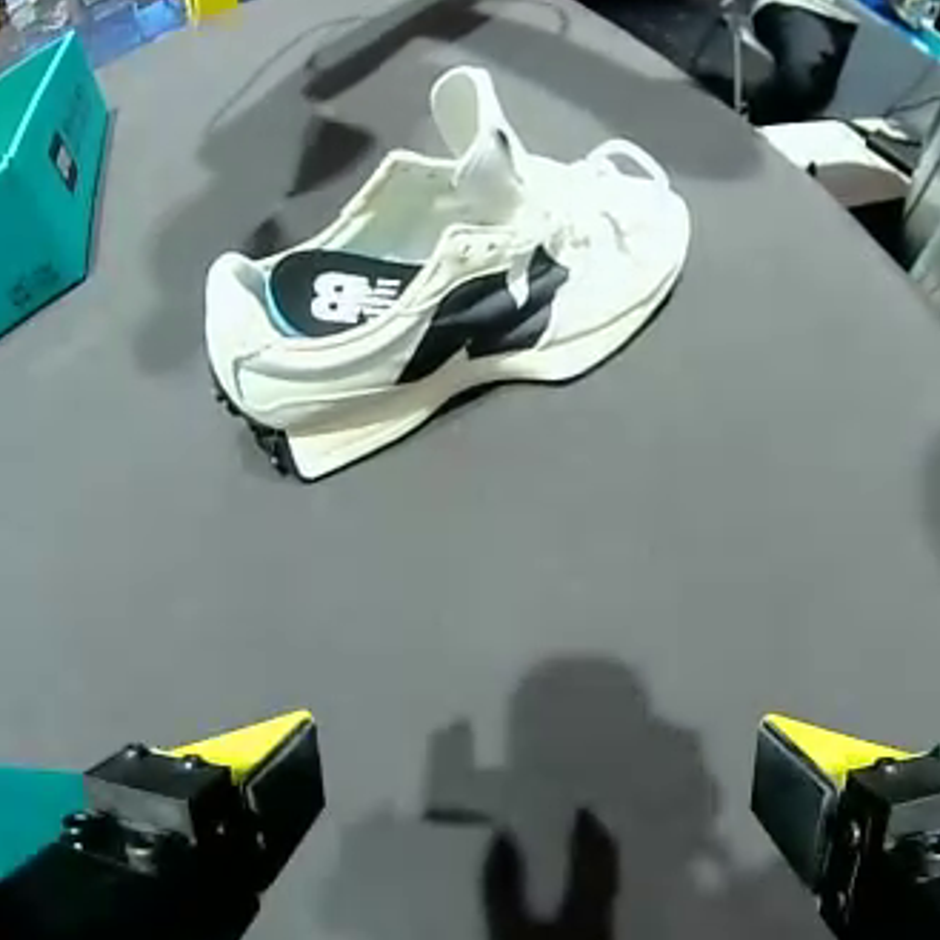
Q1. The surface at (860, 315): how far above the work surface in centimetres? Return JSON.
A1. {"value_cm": 0.0}

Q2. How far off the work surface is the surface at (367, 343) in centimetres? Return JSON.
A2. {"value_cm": 7.9}

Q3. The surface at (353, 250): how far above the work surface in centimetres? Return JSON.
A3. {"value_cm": 7.6}

